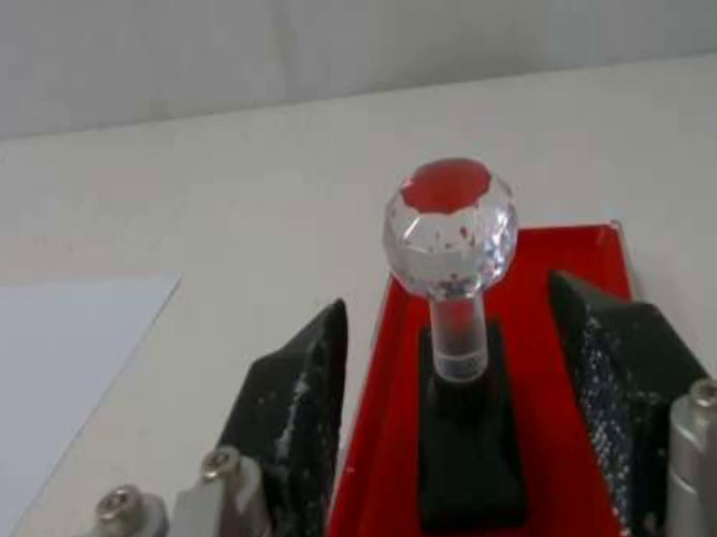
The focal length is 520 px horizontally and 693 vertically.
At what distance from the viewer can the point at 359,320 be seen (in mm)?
209

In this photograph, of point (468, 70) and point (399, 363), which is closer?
point (399, 363)

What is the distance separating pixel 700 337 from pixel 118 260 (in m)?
0.262

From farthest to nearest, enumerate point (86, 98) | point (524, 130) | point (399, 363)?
point (86, 98) → point (524, 130) → point (399, 363)

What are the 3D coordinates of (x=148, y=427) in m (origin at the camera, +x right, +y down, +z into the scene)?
(-0.073, 0.042, 0.194)

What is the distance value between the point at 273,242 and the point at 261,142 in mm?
93

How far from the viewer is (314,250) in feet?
0.810

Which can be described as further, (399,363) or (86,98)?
(86,98)

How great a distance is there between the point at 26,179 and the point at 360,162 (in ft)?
0.769

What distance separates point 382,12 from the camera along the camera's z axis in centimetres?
32.2

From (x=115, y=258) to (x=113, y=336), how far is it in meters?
0.055

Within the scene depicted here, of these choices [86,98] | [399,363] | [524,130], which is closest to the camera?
[399,363]

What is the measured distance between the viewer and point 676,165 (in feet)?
0.754

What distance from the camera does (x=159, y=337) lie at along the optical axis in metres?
0.228

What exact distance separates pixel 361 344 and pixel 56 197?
0.243 m

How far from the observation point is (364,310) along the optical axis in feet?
0.693

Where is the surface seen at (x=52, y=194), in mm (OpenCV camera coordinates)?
(-190, -35, 349)

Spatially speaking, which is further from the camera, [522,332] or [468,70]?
[468,70]

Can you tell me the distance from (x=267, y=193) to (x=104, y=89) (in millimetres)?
177

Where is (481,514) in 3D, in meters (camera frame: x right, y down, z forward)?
(0.028, 0.042, 0.115)

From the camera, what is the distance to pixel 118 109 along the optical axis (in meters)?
0.396

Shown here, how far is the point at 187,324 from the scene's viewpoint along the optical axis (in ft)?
0.754

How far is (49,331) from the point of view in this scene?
0.249 metres
